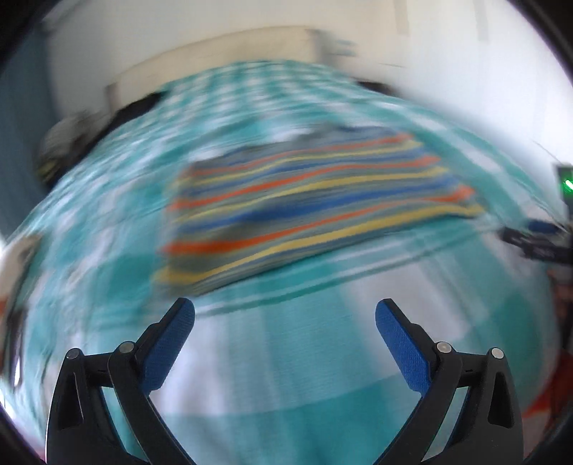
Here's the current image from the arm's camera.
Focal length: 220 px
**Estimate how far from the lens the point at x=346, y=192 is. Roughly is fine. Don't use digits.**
Twenty-three centimetres.

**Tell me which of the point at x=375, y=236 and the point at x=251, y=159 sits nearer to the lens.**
The point at x=375, y=236.

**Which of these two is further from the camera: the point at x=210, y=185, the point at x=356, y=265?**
The point at x=210, y=185.

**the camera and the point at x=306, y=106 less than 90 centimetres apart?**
Yep.

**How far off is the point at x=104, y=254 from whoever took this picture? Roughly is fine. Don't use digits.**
Twenty-two centimetres.

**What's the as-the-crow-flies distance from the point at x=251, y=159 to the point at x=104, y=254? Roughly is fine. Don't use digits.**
Twenty-six centimetres.

